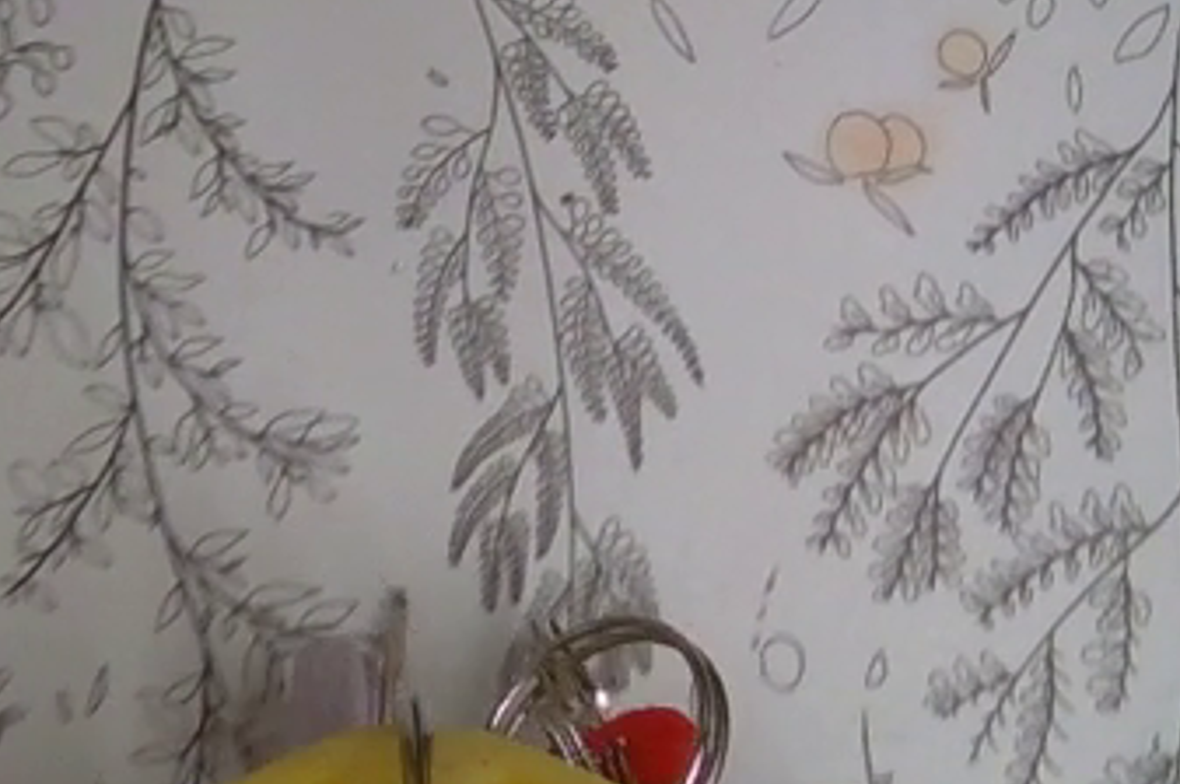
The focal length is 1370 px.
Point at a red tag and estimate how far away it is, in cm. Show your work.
Location: (653, 736)
Opposite edges: (622, 715), (686, 775)
Span in the image = √((686 - 622)² + (775 - 715)²) = 88 px
Real span ≈ 1.0 cm
Distance from the camera = focal length · real span / span in the image = 1370 · 1.0 / 88 = 15.6 cm
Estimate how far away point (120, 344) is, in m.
0.18
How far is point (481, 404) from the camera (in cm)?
17.6
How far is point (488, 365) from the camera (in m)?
0.18
